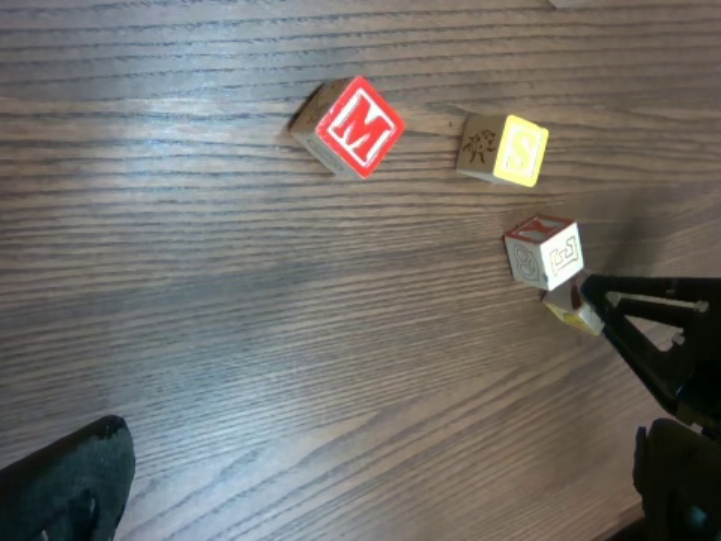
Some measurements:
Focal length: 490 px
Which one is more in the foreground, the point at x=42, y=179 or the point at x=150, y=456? The point at x=42, y=179 sits closer.
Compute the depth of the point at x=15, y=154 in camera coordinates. Roughly 174 mm from the viewpoint.
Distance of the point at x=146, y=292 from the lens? Estimated at 204 mm.
